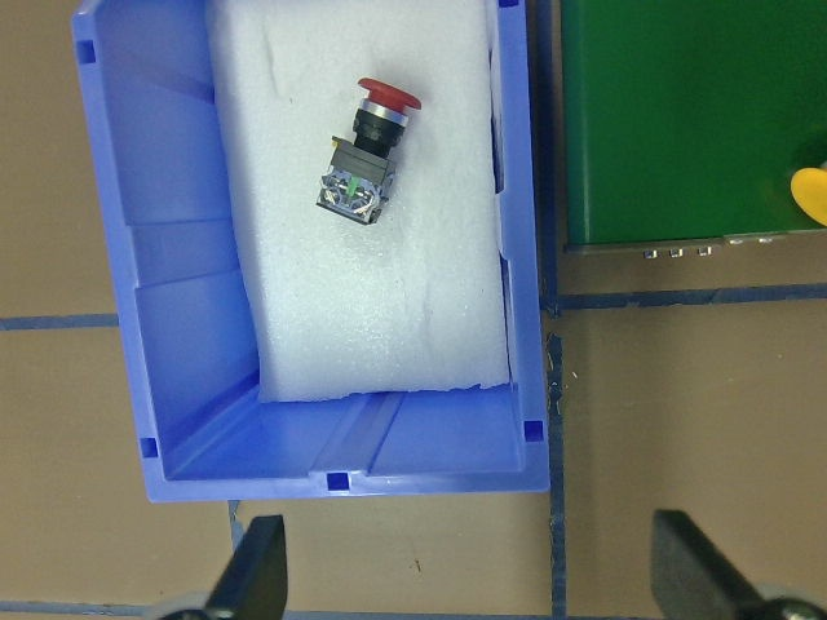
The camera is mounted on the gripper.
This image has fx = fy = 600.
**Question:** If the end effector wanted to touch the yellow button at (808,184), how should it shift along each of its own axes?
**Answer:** It needs 18.3 centimeters to the right, 10.7 centimeters up and 14.8 centimeters forward.

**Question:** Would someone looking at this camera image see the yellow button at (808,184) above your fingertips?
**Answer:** Yes.

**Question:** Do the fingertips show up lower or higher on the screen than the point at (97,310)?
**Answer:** The fingertips are lower in the picture.

